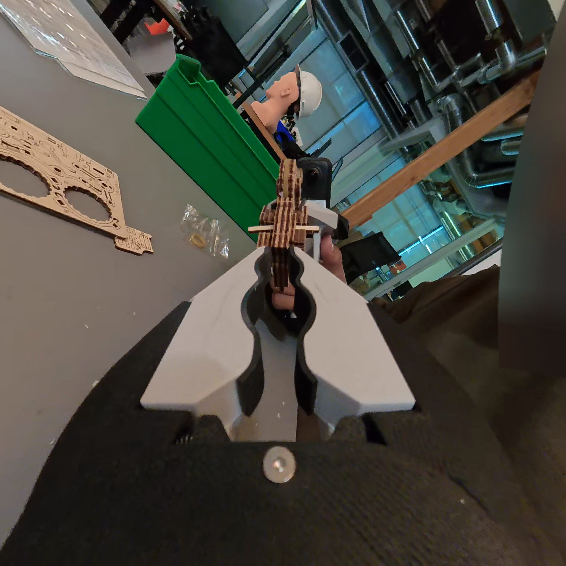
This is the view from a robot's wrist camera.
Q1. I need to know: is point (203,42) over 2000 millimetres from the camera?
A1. yes

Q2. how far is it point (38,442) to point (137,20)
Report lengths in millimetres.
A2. 3418

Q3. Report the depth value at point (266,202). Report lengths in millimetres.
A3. 454

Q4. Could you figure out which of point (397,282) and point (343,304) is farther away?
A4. point (397,282)

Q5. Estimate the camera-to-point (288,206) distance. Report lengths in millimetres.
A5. 162

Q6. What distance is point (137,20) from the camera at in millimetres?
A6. 2328

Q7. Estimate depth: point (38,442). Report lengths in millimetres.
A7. 117

